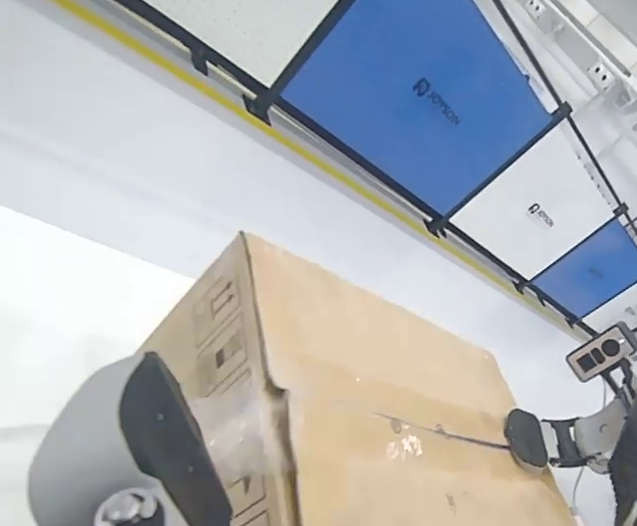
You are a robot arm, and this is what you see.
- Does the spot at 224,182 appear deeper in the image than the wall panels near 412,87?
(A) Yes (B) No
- B
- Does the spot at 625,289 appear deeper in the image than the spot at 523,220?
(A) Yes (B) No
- A
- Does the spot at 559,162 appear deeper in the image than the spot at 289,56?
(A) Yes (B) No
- A
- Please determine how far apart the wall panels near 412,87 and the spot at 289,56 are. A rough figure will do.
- 2 feet
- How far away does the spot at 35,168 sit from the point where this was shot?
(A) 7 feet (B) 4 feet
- B
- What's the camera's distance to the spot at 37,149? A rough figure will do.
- 5 feet
